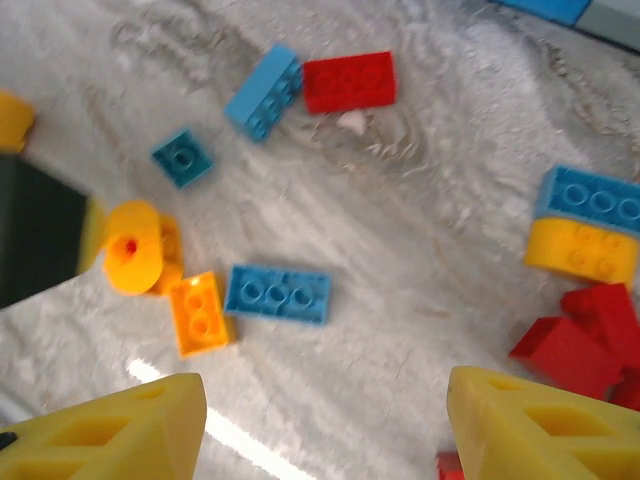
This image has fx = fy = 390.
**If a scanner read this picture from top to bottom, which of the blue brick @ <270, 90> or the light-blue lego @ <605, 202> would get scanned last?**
The light-blue lego.

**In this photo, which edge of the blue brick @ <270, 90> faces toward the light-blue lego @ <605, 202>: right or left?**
Right.

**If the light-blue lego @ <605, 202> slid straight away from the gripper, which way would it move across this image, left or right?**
Right.

